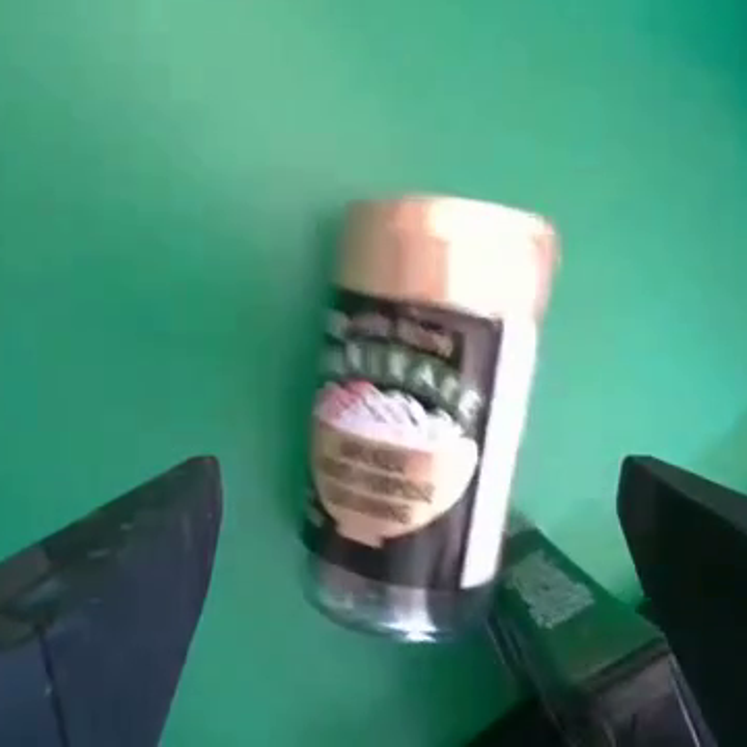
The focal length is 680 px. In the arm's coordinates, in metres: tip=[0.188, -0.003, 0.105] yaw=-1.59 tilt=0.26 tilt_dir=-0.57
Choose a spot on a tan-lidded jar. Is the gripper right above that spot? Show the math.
Tan-lidded jar: at (449, 258)
Going straight down, the gripper lands at: (378, 421)
Offset right in the picture ≈ 0.016 m
Offset up in the picture ≈ 0.039 m
Picture right, in the arm's axes = (cos(yaw), sin(yaw)) = (cos(-1.59), sin(-1.59)) = (-0.019, -1.000)
Picture up, in the arm's axes = (-sin(yaw), cos(yaw)) = (1.000, -0.019)
Move = offset right × picture right + offset up × picture up = 0.016 × (-0.019, -1.000) + 0.039 × (1.000, -0.019) = (0.039, -0.017) m
New position = tip + move = (0.188, -0.003) + (0.039, -0.017) = (0.227, -0.020) m
Length of the move = √(0.039² + (-0.017)²) = 0.043 m
Lined up (within 0.02 m)? 0.043 ≥ 0.02, so no
